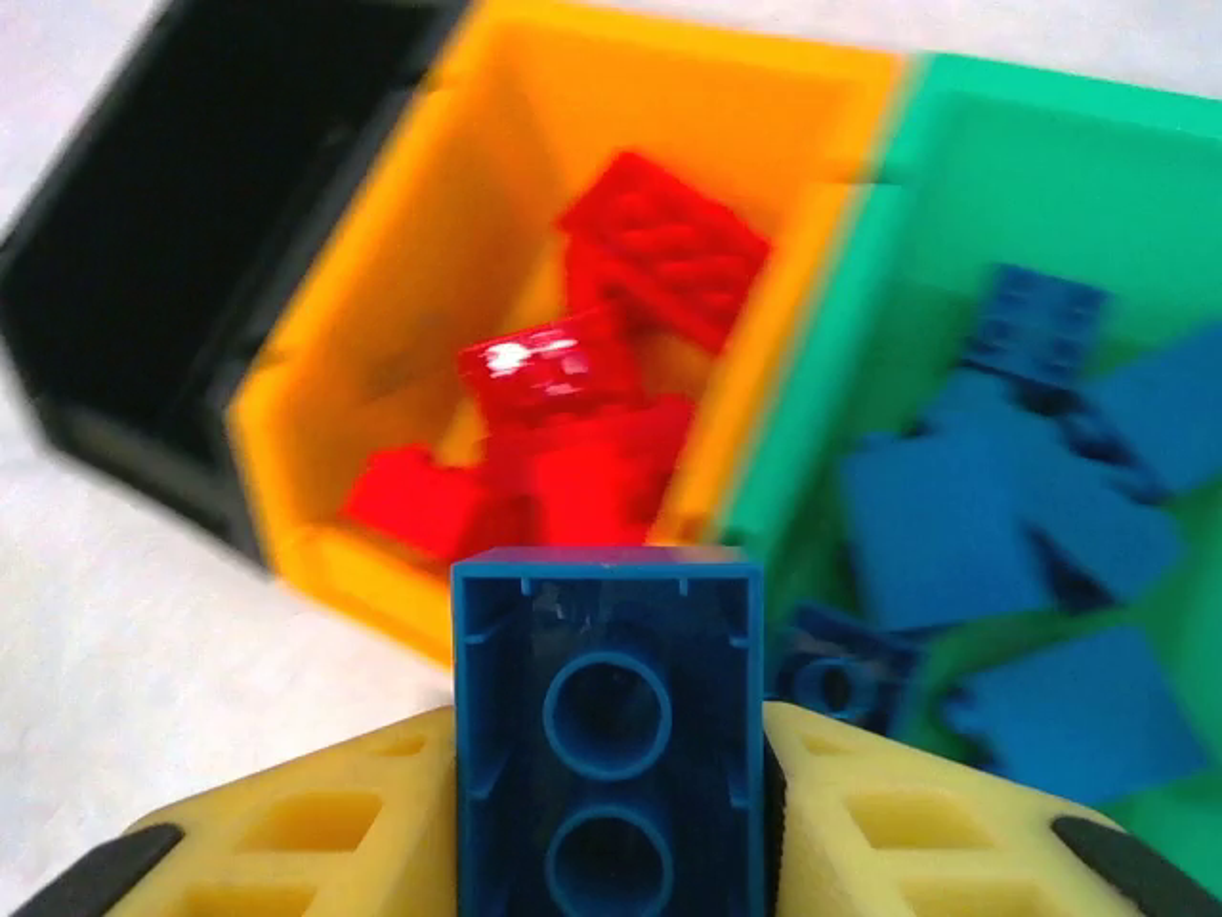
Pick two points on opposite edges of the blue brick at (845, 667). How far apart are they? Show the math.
Actual size ≈ 3.0 cm
Endpoints: (780, 645), (916, 691)
Size in pixels = sqrt((916 - 780)^2 + (691 - 645)^2) = 144 px
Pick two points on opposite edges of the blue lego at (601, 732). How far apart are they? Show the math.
Actual size ≈ 3.1 cm
Endpoints: (458, 733), (761, 731)
Size in pixels = sqrt((761 - 458)^2 + (733 - 731)^2) = 303 px
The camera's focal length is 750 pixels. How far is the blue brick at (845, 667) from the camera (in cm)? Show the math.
Distance from the camera = focal length * actual size / size in pixels = 750 * 3.0 / 144 = 15.6 cm
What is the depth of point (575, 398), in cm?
22.3
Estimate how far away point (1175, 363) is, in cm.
17.7
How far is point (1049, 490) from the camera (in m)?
0.177
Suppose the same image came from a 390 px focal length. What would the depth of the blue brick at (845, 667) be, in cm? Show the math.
Distance from the camera = focal length * actual size / size in pixels = 390 * 3.0 / 144 = 8.1 cm
